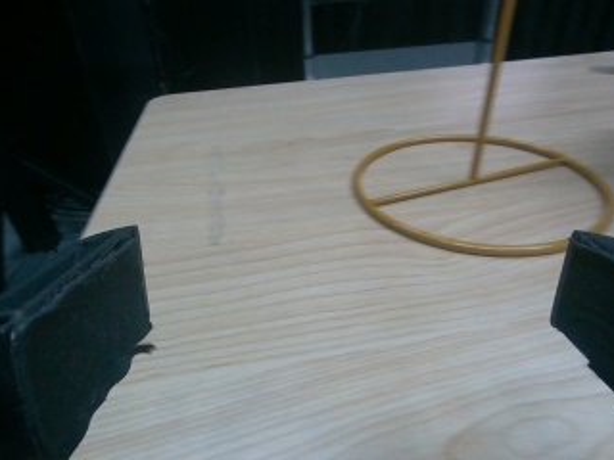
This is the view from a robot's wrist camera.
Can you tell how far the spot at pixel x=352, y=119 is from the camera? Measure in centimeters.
40 centimeters

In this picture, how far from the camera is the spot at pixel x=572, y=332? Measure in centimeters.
9 centimeters

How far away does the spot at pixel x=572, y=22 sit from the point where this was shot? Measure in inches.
84 inches

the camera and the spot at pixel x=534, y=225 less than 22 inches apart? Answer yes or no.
yes

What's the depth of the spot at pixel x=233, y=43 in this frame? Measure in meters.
1.60 meters

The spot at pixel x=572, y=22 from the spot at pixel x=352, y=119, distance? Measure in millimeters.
2389 millimeters

